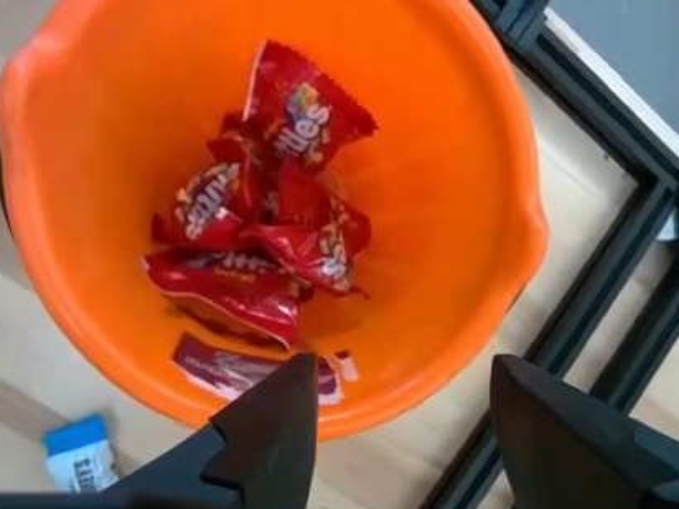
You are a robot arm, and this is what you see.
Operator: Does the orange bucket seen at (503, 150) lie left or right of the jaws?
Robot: right
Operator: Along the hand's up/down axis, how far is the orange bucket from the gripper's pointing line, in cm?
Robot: 3.6 cm up
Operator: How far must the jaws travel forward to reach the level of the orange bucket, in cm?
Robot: 10.1 cm
